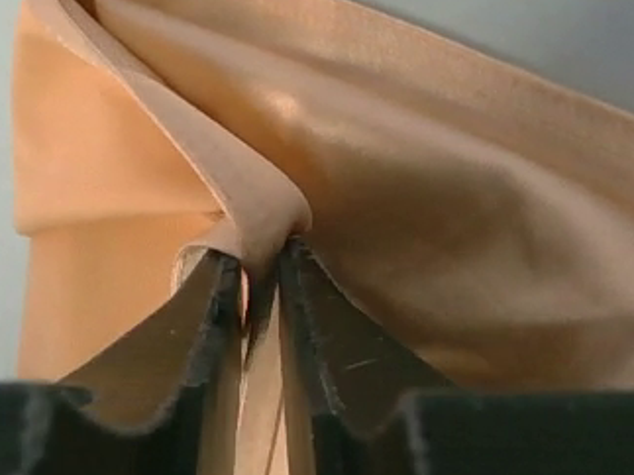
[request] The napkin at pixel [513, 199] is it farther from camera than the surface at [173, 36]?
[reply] No
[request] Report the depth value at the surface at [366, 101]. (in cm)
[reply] 14.3
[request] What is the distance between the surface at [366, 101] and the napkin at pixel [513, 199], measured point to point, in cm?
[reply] 3.2
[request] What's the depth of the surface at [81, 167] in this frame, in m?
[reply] 0.180
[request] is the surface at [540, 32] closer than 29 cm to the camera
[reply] Yes
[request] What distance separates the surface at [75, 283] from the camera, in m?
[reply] 0.200
